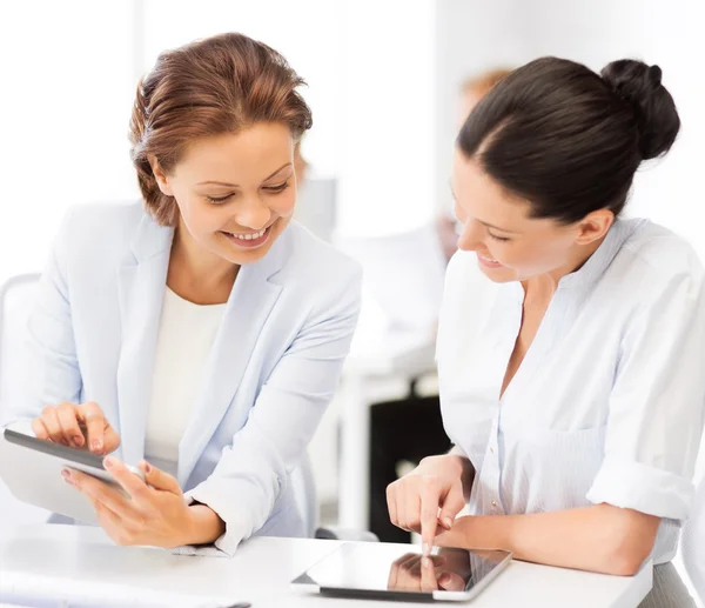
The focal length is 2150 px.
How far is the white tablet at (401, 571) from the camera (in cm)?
209.2
